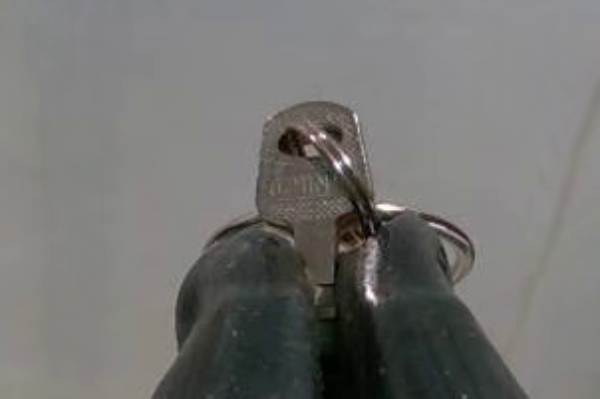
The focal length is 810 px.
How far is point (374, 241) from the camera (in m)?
0.09
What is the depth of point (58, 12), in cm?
78.3
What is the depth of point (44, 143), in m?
0.82
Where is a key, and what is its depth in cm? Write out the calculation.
Pixel: (304, 199)
Opposite edges: (257, 204), (372, 204)
Apparent span = 372 − 257 = 115 px
Physical span ≈ 1.4 cm
Distance from the camera = focal length × physical span / apparent span = 810 × 1.4 / 115 = 9.9 cm
